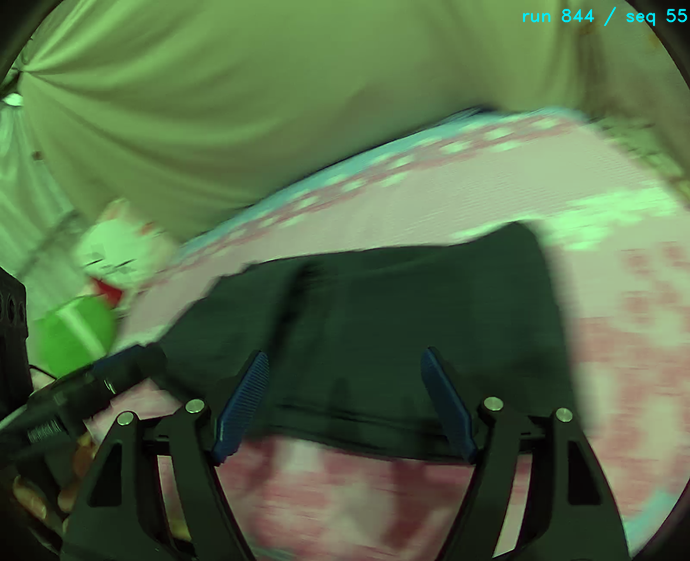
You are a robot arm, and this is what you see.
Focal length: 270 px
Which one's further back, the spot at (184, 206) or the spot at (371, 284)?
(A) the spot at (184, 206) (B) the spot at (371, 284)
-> A
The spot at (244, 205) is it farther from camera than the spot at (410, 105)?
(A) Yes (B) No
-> A
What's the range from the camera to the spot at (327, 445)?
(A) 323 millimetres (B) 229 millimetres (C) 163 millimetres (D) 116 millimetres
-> C
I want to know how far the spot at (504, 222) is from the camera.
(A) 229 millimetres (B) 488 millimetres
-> A
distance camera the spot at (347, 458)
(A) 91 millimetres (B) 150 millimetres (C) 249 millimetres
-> B
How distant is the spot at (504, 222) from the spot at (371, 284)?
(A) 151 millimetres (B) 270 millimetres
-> A
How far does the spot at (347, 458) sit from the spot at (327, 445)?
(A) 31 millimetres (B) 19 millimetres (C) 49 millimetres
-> B
